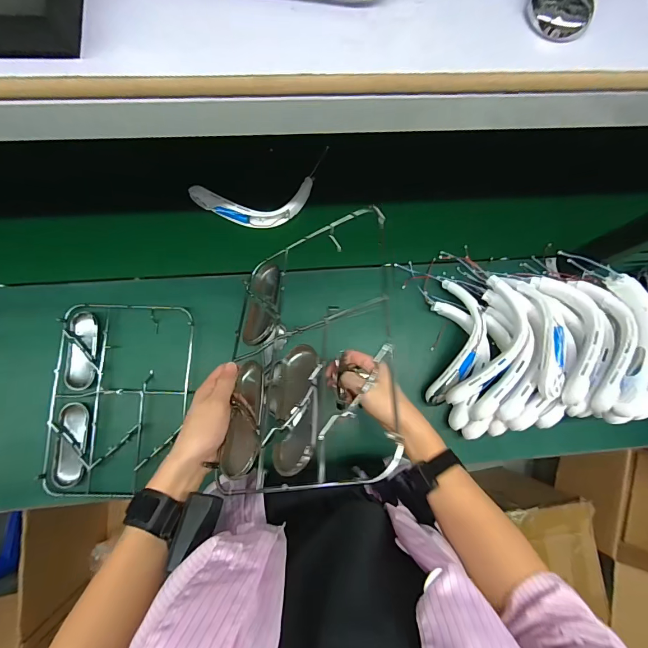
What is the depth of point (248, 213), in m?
0.682
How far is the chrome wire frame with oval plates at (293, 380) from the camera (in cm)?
42.2
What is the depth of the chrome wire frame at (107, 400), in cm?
62.8
